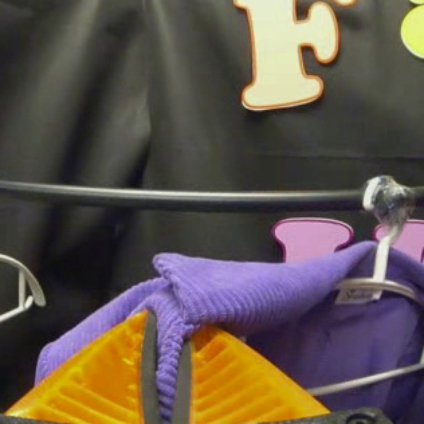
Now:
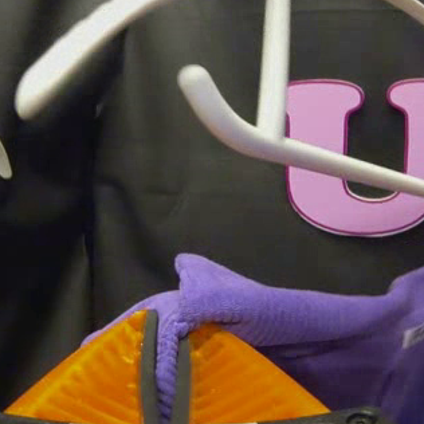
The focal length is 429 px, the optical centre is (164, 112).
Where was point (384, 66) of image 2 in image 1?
hidden
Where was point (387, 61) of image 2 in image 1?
hidden
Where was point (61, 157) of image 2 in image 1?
[79, 272]
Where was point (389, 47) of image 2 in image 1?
hidden
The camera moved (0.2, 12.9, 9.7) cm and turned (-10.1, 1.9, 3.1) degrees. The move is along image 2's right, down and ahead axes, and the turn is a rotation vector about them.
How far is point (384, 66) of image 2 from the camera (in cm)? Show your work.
Same point in image 1: hidden, so can't triangulate
Estimated depth ≈ 61.4 cm
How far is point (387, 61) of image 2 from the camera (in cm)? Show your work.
Same point in image 1: hidden, so can't triangulate
Estimated depth ≈ 61.1 cm
